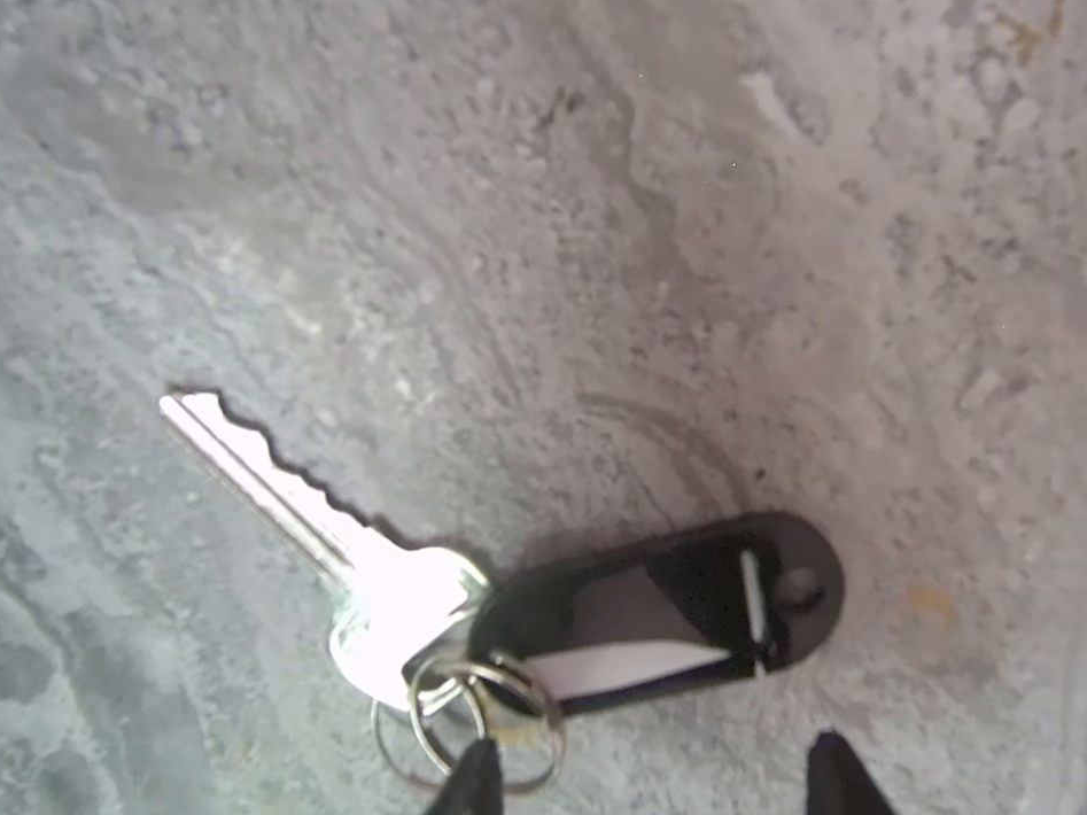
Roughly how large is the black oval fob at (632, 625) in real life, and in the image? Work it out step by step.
Actual size: about 4.6 cm
Edge pixels: (508, 656), (841, 573)
Size in the image = sqrt((841 - 508)^2 + (656 - 573)^2) = 343 px
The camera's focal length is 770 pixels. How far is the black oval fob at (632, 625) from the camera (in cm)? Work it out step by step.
Depth = focal length * actual size / size in the image = 770 * 4.6 / 343 = 10.3 cm
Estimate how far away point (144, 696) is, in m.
0.110
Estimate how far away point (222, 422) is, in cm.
9.5
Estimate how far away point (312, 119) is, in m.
0.082
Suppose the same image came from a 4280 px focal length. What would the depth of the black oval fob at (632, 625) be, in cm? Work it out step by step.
Depth = focal length * actual size / size in the image = 4280 * 4.6 / 343 = 57.4 cm
